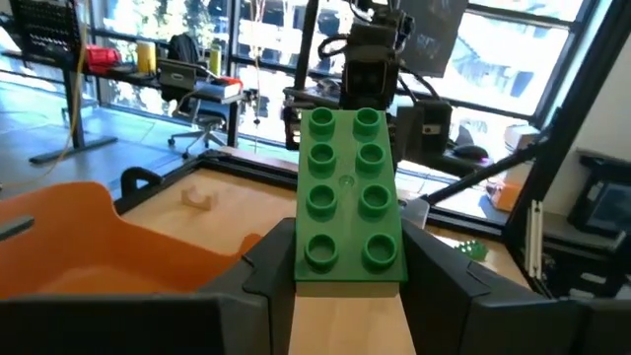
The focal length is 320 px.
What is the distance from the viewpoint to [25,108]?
3.38m

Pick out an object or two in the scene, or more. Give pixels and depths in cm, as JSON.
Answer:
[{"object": "green block", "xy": [349, 201], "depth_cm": 10.0}]

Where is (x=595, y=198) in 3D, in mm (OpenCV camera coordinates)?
(2574, 170, 2933)

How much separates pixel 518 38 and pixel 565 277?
9.979ft

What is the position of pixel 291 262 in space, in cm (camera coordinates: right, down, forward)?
(-0.7, 2.2, 8.3)

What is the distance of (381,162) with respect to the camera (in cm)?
10.4

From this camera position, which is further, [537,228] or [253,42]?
[253,42]

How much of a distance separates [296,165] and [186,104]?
91.33 inches

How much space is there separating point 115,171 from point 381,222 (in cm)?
289.1

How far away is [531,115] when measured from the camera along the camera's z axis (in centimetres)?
314.0

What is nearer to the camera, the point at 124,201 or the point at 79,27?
the point at 124,201

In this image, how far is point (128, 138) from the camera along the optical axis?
3.13 metres

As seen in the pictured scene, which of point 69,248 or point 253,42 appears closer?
point 69,248

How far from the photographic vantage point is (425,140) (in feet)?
1.23

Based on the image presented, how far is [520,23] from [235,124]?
2737 mm

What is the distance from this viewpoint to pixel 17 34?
1976mm

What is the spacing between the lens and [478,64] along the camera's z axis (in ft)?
10.13

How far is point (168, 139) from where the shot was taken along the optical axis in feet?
10.68
